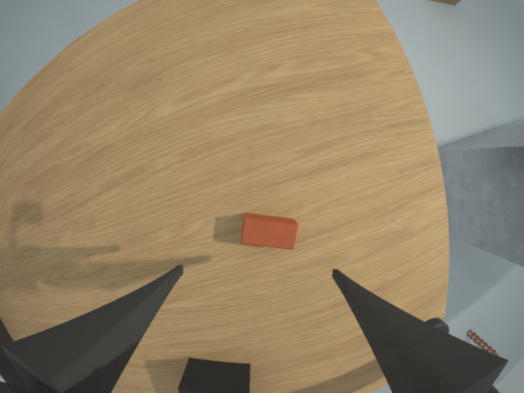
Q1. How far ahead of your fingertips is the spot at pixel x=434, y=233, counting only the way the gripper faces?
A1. About 8.7 cm

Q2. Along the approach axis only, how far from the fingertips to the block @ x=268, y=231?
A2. About 5.9 cm

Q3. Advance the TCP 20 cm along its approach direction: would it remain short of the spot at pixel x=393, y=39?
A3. No

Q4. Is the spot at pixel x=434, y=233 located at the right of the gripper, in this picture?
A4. Yes

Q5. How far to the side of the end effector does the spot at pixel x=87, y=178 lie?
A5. Left by 20.8 cm

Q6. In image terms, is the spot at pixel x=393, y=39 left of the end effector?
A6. No

